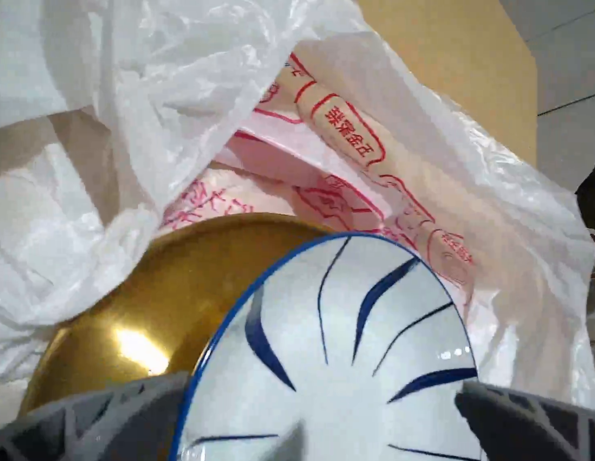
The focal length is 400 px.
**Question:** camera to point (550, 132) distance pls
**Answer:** Approximately 184.5 cm

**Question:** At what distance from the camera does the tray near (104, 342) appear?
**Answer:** Approximately 13.2 cm

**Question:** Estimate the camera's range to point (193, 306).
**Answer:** Approximately 15.5 cm

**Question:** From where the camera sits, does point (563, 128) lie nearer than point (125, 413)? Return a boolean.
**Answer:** False

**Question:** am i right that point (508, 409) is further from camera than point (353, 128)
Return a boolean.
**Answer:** False

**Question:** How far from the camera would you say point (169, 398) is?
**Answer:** Approximately 9.2 cm

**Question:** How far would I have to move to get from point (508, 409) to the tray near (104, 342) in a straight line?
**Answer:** Approximately 12.5 cm

